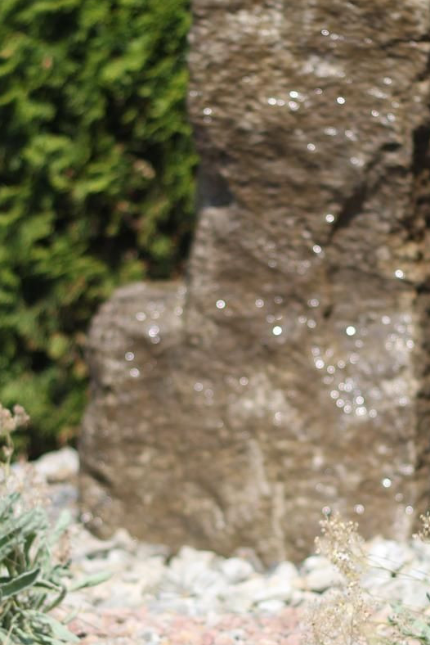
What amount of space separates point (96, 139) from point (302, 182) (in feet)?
6.23

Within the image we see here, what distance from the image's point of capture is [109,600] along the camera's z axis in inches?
386

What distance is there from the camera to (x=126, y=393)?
10.4 meters

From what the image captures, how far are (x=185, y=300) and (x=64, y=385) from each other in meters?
1.96

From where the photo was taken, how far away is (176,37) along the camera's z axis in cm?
1164

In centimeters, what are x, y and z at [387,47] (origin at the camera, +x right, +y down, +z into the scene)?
(48, -77, 987)

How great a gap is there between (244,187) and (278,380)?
56cm

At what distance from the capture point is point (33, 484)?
928 cm

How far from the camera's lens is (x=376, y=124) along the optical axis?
991cm

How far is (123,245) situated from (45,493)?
191cm

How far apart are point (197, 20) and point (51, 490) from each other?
2.09 meters

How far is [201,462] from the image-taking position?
10.3 meters

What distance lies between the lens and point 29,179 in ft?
38.8

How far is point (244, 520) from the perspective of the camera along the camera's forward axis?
1018 centimetres

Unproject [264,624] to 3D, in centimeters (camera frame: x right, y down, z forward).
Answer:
(13, 80, 928)

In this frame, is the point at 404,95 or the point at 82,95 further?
the point at 82,95

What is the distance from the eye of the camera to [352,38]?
9.90m

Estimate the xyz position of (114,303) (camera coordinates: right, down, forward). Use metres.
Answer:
(-0.30, -0.06, 10.69)

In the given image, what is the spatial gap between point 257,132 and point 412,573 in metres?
1.43
